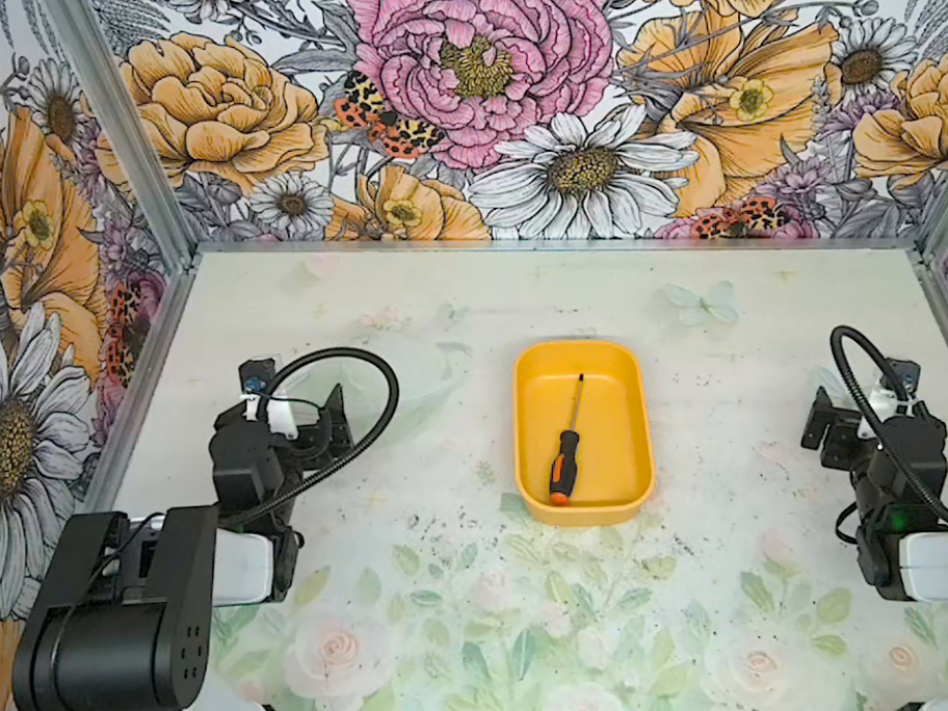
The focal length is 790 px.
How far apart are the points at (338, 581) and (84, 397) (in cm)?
42.2
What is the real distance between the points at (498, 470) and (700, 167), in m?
0.538
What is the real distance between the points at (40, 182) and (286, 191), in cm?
34.6
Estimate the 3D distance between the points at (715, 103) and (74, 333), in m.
0.888
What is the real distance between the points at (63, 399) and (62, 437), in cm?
4.5
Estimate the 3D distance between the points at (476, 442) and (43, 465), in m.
0.509
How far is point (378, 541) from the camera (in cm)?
93.3
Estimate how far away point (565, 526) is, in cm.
93.8
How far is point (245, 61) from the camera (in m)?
1.038
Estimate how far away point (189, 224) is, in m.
1.248
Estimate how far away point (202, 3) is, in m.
0.974
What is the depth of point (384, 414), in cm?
74.1
